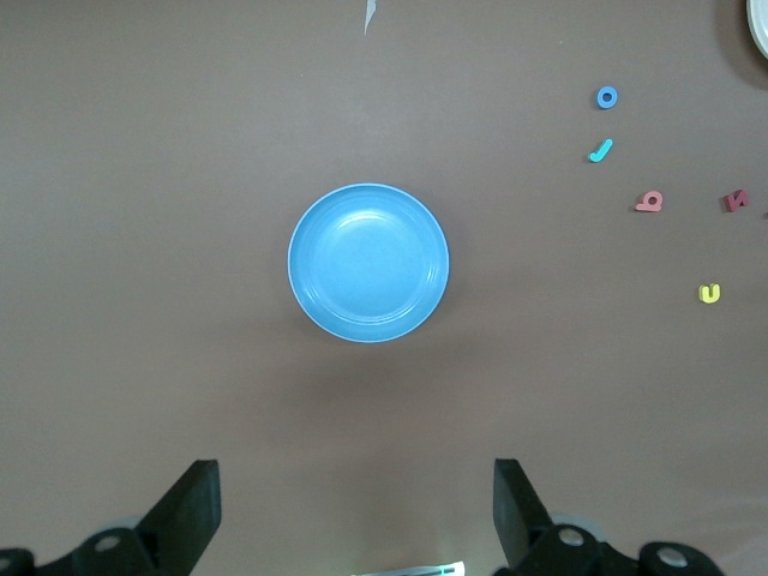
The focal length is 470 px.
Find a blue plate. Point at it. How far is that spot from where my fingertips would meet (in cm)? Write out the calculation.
Where the fingertips would meet: pixel (358, 469), depth ≈ 16.4 cm
Blue plate: pixel (369, 249), depth ≈ 58.5 cm
Forward = object depth − fingertip depth = 58.5 − 16.4 = 42.1 cm
Right of the fingertips ≈ -1.3 cm
Down from the fingertips ≈ -11.8 cm
Total distance = √(forward² + right² + down²) = √(42.1² + (-1.3)² + (-11.8)²) = 43.7 cm
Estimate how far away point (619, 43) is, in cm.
55.2
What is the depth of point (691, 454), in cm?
66.8
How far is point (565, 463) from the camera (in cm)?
66.3
